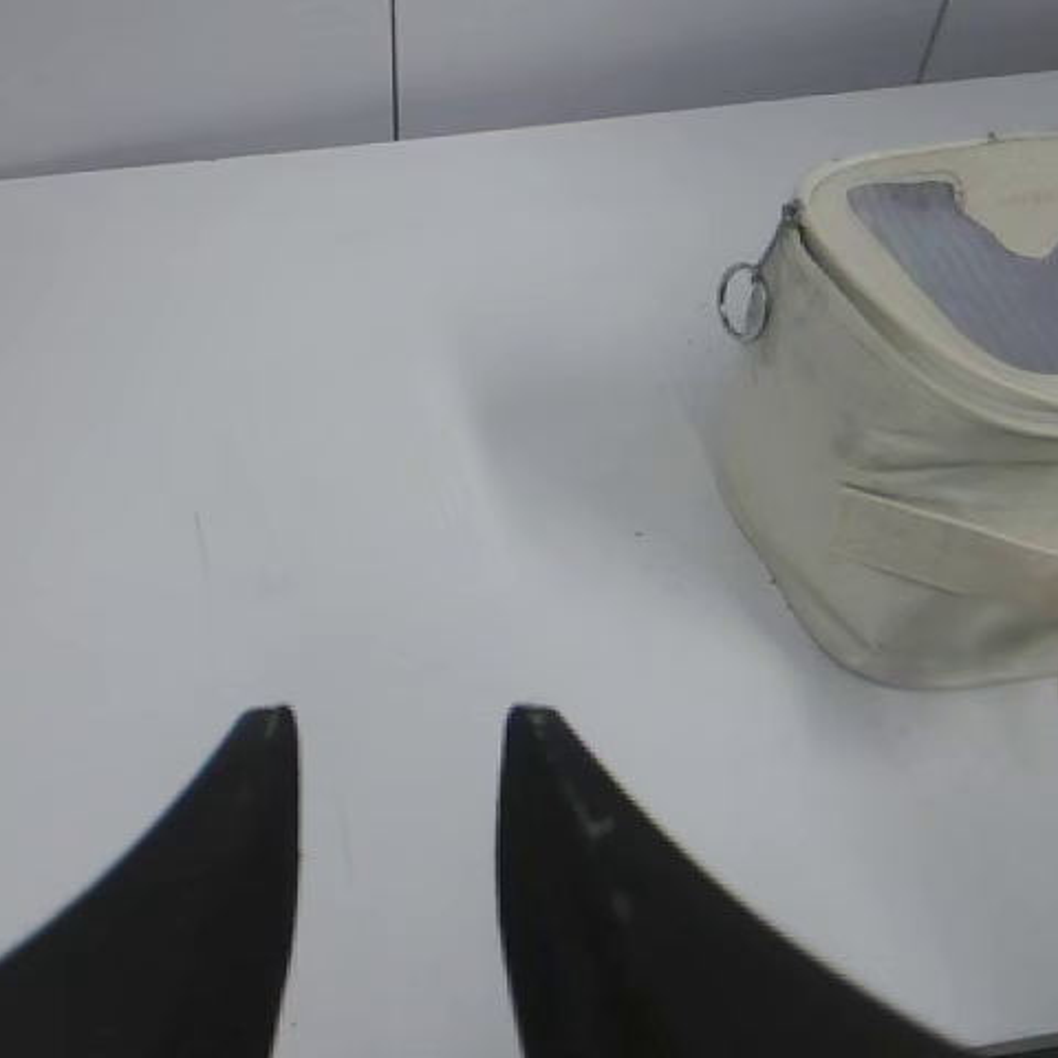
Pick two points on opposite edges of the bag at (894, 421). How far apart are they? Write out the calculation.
True size ≈ 19.4 cm
Edges: (894, 150), (894, 686)
Size in the image = 686 − 150 = 536 px
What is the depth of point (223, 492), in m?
0.494
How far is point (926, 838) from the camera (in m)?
0.364
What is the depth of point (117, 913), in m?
0.078
